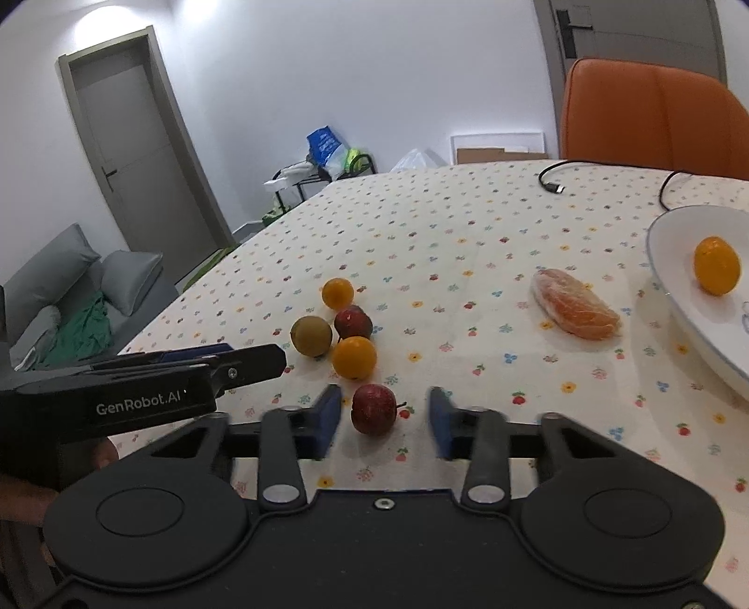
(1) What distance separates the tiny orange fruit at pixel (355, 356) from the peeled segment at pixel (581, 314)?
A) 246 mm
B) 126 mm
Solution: B)
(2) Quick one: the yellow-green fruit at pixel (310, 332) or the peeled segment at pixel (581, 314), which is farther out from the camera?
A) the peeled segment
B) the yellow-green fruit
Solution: B)
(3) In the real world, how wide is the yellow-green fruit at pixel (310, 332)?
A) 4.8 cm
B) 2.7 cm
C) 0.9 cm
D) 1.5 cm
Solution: B)
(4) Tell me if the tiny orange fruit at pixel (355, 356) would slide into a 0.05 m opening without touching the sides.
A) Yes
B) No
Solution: A)
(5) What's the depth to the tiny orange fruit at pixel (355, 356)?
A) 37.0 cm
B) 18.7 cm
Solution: B)
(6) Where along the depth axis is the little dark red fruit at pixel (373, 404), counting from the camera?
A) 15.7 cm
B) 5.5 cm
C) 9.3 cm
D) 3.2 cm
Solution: A)
